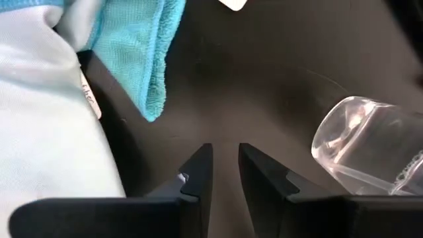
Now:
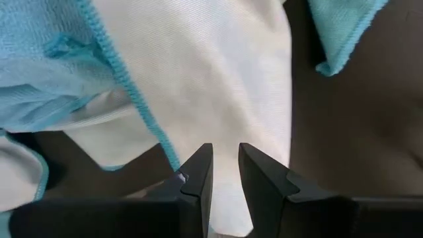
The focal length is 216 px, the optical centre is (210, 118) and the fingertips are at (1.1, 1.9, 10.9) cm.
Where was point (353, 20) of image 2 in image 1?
[139, 72]
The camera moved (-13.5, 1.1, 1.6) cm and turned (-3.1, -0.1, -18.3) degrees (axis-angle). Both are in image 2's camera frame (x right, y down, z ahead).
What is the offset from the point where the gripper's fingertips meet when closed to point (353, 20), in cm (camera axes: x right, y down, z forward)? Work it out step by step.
Same point in image 1: (139, 72)
Lens distortion: small
Without the rotation = (139, 72) rotated by (3.1, 0.1, 18.3) degrees = (158, 39)
Disparity in x = 158 - 353 = -195 px
Pixels from centre = 158 - 210 = -52 px
Depth = (focal length · move right - pixels from centre · move ahead) / disparity = (216 · (-13.5) - (-52) · 1.6) / (-195) = (-2916 - (-83.2)) / (-195) = -2832.8 / (-195) = 14.5 cm
Right of the camera ≈ 9.7 cm
Down from the camera ≈ -6.7 cm
From the fingertips = (right, down, depth) - fingertips = (9.7, -6.7, 14.5) - (1.1, 1.9, 10.9) = (8.6, -8.6, 3.6) cm
If I closed now, would that point be between the fingertips? no
